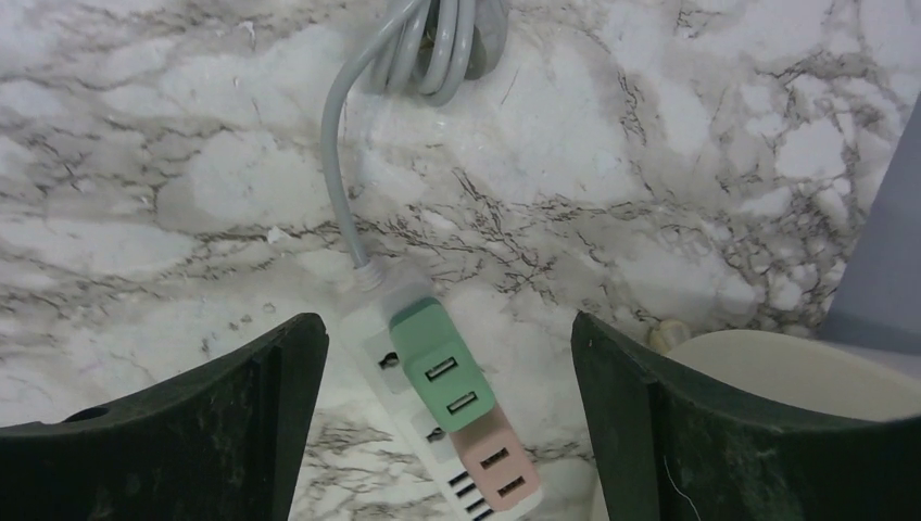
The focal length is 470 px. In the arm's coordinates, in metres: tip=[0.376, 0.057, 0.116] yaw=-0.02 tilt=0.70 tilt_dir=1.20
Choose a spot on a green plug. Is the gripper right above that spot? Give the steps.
Green plug: at (445, 377)
Where the gripper would land: (399, 259)
Offset right in the picture ≈ 0.006 m
Offset up in the picture ≈ -0.032 m
Picture right, in the arm's axes = (cos(yaw), sin(yaw)) = (cos(-0.02), sin(-0.02)) = (1.000, -0.020)
Picture up, in the arm's axes = (-sin(yaw), cos(yaw)) = (0.020, 1.000)
Move = offset right × picture right + offset up × picture up = 0.006 × (1.000, -0.020) + (-0.032) × (0.020, 1.000) = (0.005, -0.032) m
New position = tip + move = (0.376, 0.057) + (0.005, -0.032) = (0.381, 0.025) m
Length of the move = √(0.005² + (-0.032)²) = 0.032 m
Lined up (within 0.02 m)? 0.032 ≥ 0.02, so no
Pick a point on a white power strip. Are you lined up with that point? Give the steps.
White power strip: at (369, 308)
Where the gripper would land: (399, 259)
Offset right in the picture ≈ -0.019 m
Offset up in the picture ≈ -0.017 m
Picture right, in the arm's axes = (cos(yaw), sin(yaw)) = (cos(-0.02), sin(-0.02)) = (1.000, -0.020)
Picture up, in the arm's axes = (-sin(yaw), cos(yaw)) = (0.020, 1.000)
Move = offset right × picture right + offset up × picture up = -0.019 × (1.000, -0.020) + (-0.017) × (0.020, 1.000) = (-0.019, -0.017) m
New position = tip + move = (0.376, 0.057) + (-0.019, -0.017) = (0.357, 0.040) m
Length of the move = √((-0.019)² + (-0.017)²) = 0.025 m
Lined up (within 0.02 m)? 0.025 ≥ 0.02, so no
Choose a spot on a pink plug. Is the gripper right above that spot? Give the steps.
Pink plug: at (488, 445)
Where the gripper would land: (399, 259)
Offset right in the picture ≈ 0.023 m
Offset up in the picture ≈ -0.066 m
Picture right, in the arm's axes = (cos(yaw), sin(yaw)) = (cos(-0.02), sin(-0.02)) = (1.000, -0.020)
Picture up, in the arm's axes = (-sin(yaw), cos(yaw)) = (0.020, 1.000)
Move = offset right × picture right + offset up × picture up = 0.023 × (1.000, -0.020) + (-0.066) × (0.020, 1.000) = (0.022, -0.066) m
New position = tip + move = (0.376, 0.057) + (0.022, -0.066) = (0.398, -0.009) m
Length of the move = √(0.022² + (-0.066)²) = 0.070 m
Lined up (within 0.02 m)? 0.070 ≥ 0.02, so no
